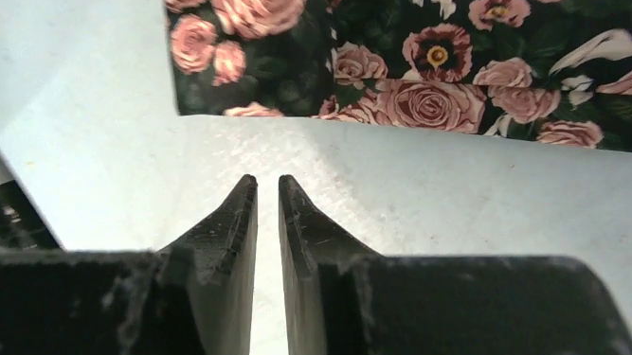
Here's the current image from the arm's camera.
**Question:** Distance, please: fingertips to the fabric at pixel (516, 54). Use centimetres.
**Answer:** Right now, the fabric at pixel (516, 54) is 9.8 centimetres from the gripper tips.

